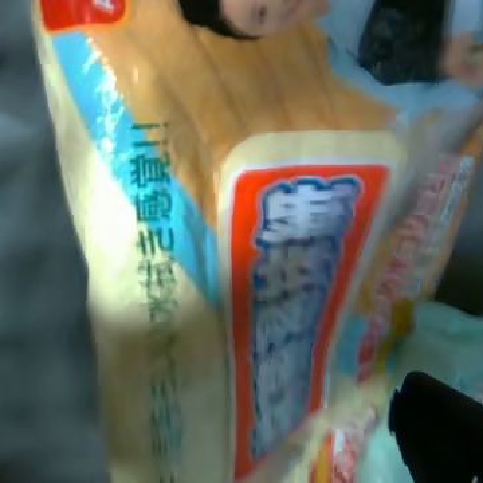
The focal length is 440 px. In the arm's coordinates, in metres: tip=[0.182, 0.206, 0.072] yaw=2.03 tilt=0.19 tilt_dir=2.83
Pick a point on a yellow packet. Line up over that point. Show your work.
Yellow packet: at (181, 269)
Going straight down, the gripper lands at: (177, 386)
Offset right in the picture: about 0.001 m
Offset up in the picture: about 0.029 m
Picture right, in the arm's axes = (cos(yaw), sin(yaw)) = (cos(2.03), sin(2.03)) = (-0.443, 0.896)
Picture up, in the arm's axes = (-sin(yaw), cos(yaw)) = (-0.896, -0.443)
Move = offset right * picture right + offset up * picture up = 0.001 * (-0.443, 0.896) + 0.029 * (-0.896, -0.443) = (-0.026, -0.012) m
New position = tip + move = (0.182, 0.206) + (-0.026, -0.012) = (0.156, 0.194) m
Length of the move = sqrt((-0.026)^2 + (-0.012)^2) = 0.029 m
Lined up to begin with (within 0.02 m)? 0.029 >= 0.02, so no
